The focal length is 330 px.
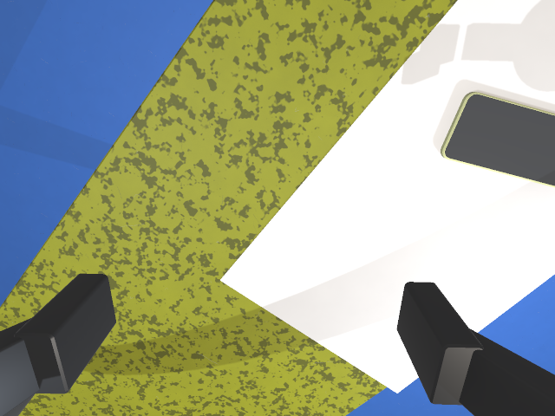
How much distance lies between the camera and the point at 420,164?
1.230 ft

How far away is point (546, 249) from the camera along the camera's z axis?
0.411m

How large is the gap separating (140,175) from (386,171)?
0.285 meters

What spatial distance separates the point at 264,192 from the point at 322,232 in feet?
0.286

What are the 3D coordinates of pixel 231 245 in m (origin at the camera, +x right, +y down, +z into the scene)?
(-0.059, 0.048, 0.421)

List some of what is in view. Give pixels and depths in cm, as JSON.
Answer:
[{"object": "phone", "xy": [503, 138], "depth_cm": 35.4}]

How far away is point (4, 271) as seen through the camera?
1386mm

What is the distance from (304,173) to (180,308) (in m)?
0.257

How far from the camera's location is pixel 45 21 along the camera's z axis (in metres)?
1.029

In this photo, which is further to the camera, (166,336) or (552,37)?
(166,336)

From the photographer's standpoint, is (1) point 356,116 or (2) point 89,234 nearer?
(1) point 356,116

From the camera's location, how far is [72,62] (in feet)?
3.518

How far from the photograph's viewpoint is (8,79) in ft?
3.597

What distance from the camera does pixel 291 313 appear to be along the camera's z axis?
0.459 meters

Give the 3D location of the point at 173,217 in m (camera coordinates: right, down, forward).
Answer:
(-0.128, 0.011, 0.408)

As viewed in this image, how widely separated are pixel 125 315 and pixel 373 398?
1540mm

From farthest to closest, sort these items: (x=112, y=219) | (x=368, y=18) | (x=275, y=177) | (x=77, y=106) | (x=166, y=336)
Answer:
(x=77, y=106)
(x=166, y=336)
(x=112, y=219)
(x=275, y=177)
(x=368, y=18)

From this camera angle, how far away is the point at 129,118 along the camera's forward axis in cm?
113.5
